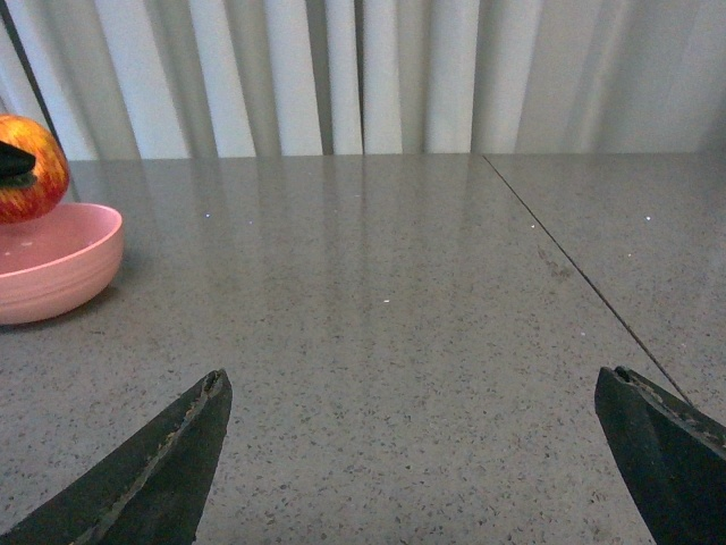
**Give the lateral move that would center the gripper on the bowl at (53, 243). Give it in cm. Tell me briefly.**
27.8 centimetres to the left or so.

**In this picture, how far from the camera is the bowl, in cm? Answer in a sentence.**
The depth is 38.9 centimetres.

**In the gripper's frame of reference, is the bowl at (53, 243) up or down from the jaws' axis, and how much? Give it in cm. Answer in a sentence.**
The gripper should go 9.9 centimetres down.

